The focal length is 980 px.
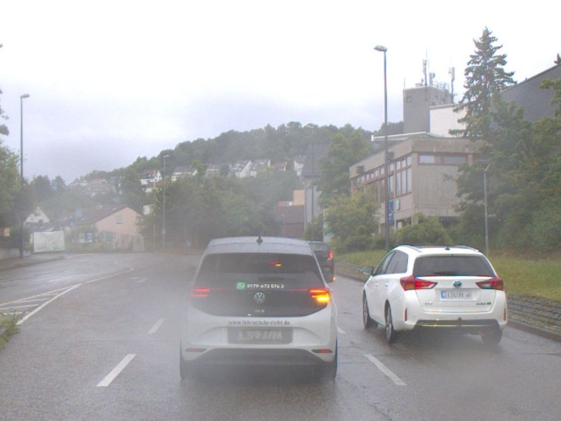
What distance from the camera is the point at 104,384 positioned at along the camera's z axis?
10.5m

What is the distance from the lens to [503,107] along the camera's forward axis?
5160 centimetres

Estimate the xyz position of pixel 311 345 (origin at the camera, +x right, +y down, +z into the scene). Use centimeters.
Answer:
(31, 133, 1005)

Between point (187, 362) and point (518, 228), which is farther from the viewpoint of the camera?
point (518, 228)

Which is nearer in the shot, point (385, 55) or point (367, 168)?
point (385, 55)

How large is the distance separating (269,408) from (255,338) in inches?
37.8

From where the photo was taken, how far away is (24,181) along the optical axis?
63738 mm

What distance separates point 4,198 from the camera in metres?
54.7

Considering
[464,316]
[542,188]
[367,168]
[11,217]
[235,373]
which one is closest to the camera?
[235,373]

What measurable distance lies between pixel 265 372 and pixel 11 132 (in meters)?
48.4

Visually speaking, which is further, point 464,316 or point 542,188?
point 542,188

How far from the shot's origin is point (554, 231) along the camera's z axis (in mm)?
43415

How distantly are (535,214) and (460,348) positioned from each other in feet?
108

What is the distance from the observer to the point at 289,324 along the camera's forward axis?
1001cm

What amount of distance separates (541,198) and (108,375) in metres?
38.6

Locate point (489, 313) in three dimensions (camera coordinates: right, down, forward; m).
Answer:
(2.94, 1.38, 13.75)

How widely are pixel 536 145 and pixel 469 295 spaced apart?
37.7 meters

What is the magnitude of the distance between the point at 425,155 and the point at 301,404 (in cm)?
5575

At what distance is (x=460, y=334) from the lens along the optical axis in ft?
47.2

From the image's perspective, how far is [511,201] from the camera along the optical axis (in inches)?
1904

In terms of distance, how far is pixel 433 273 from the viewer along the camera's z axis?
13.8 meters

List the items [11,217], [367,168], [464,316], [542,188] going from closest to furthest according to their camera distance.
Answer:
[464,316] → [542,188] → [11,217] → [367,168]

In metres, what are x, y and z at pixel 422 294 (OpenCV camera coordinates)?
(2.01, 1.14, 13.85)
